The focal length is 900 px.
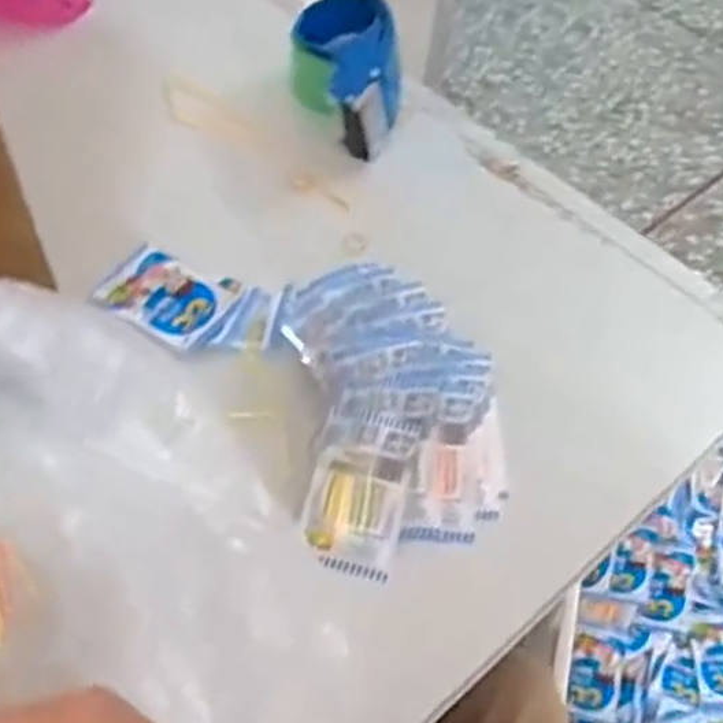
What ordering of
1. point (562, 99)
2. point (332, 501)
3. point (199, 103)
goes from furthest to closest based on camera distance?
point (562, 99) → point (199, 103) → point (332, 501)

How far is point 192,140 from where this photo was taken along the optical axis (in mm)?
814

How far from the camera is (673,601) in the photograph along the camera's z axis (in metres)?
0.996

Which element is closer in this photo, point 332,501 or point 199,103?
point 332,501

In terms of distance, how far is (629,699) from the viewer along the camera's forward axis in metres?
0.969

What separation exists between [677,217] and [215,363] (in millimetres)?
1324

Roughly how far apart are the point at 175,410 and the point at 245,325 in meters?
0.179

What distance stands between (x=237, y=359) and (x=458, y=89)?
1416 mm

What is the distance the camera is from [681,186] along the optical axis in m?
1.808

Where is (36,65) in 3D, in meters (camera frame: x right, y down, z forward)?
(-0.320, -0.292, 0.881)

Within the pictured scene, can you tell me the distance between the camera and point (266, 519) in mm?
496

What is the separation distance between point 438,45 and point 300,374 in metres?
1.549

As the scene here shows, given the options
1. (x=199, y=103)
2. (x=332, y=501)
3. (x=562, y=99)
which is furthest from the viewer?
(x=562, y=99)

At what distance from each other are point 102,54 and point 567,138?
1182mm

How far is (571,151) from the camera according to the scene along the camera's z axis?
1.845 metres

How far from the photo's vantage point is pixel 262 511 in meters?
0.497

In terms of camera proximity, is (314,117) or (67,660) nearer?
(67,660)

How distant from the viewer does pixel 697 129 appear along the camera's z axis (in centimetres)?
193.1

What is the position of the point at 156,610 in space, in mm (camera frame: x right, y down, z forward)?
(-111, 134, 483)

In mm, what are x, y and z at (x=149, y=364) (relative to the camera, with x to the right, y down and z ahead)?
(-122, 2, 517)

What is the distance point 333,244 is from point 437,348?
0.564ft

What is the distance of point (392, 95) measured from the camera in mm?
792

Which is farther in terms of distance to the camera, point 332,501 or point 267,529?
point 332,501
